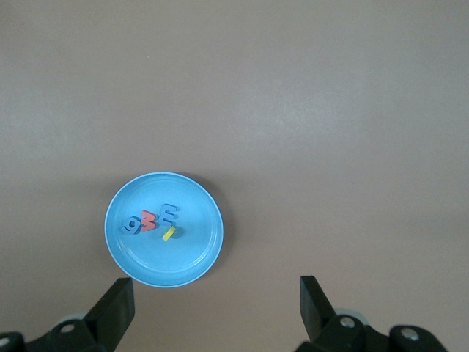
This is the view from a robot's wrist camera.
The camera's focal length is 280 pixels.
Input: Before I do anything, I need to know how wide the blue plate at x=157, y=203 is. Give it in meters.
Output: Roughly 0.196 m.
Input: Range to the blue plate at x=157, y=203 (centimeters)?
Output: 48.3 cm, roughly.
